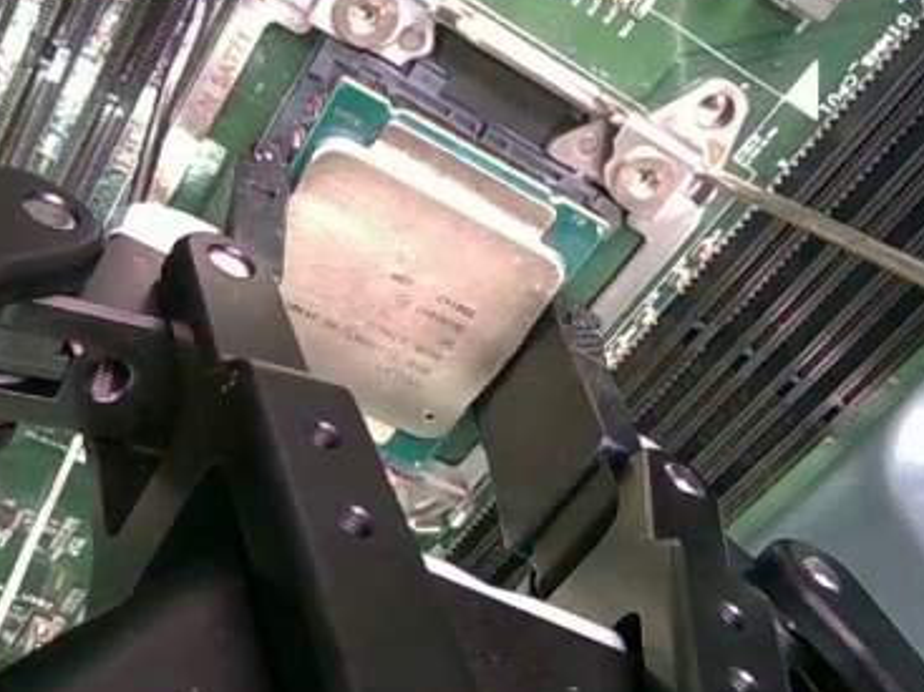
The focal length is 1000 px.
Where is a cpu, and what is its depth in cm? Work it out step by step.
Location: (444, 255)
Opposite edges: (291, 197), (526, 334)
Size in the image = sqrt((526 - 291)^2 + (334 - 197)^2) = 272 px
True size ≈ 4.0 cm
Depth = focal length * true size / size in the image = 1000 * 4.0 / 272 = 14.7 cm
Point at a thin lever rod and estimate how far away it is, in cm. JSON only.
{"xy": [892, 260], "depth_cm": 10.9}
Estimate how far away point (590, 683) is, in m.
0.086
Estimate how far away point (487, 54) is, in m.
0.137
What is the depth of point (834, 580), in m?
0.114
